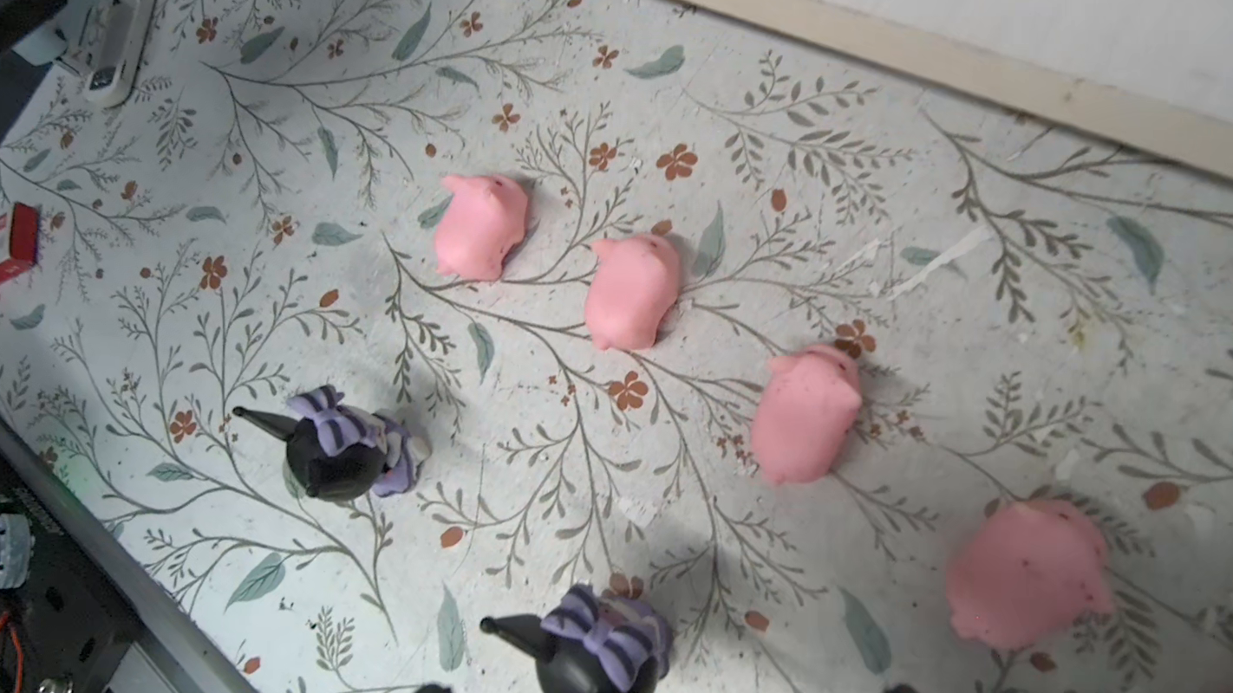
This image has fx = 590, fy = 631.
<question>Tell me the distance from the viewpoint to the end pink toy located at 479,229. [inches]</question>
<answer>Approximately 9.5 inches.</answer>
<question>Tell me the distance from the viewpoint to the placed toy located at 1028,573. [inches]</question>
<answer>Approximately 6.4 inches.</answer>
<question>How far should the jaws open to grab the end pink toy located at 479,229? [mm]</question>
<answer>35 millimetres</answer>
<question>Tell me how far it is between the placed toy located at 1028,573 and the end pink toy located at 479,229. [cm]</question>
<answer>Best guess: 22.3 centimetres.</answer>
